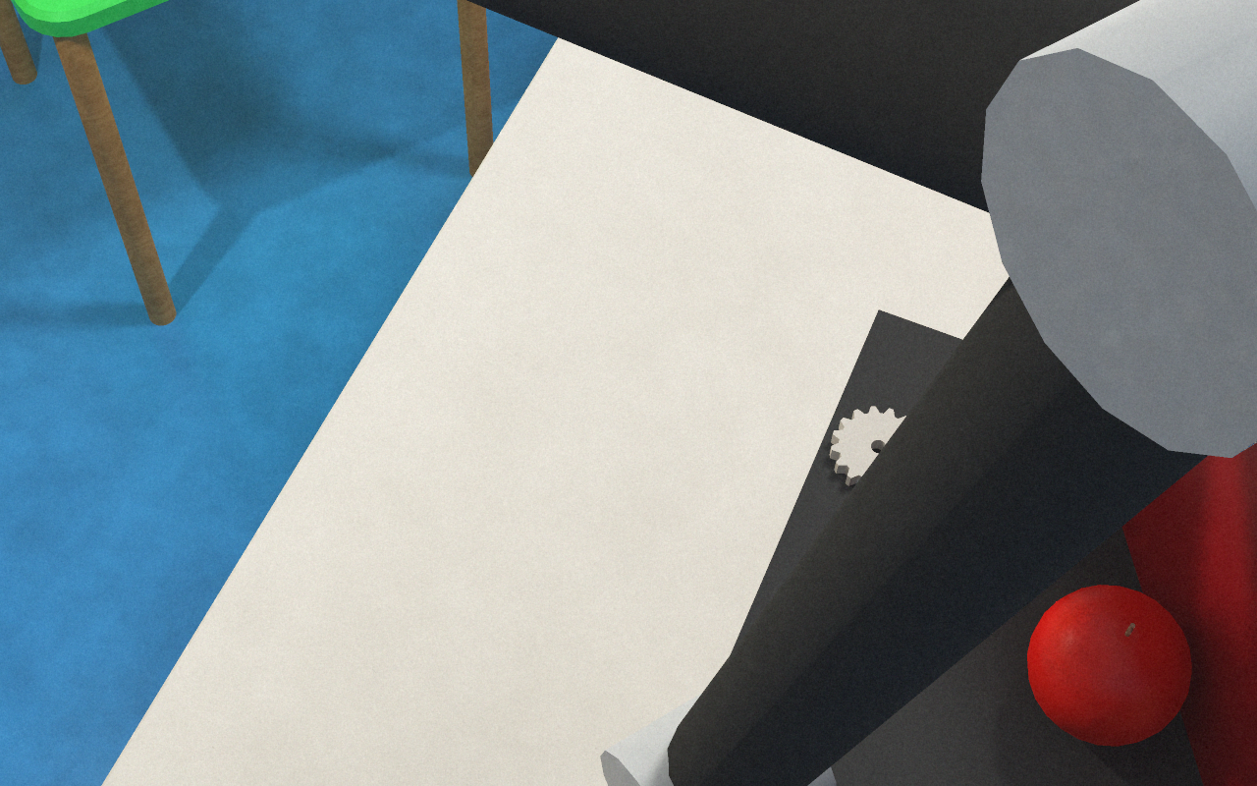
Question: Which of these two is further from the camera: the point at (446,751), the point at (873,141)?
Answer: Looking at the point at (446,751) and the point at (873,141), the one further back is the point at (446,751).

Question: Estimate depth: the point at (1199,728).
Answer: In this image, the depth of the point at (1199,728) is roughly 36.2 in.

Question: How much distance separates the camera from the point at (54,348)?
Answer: The picture puts the point at (54,348) at a depth of 74.8 in.

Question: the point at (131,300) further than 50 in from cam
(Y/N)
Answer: Y

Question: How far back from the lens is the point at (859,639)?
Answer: The z-distance from the camera to the point at (859,639) is 19.9 in.

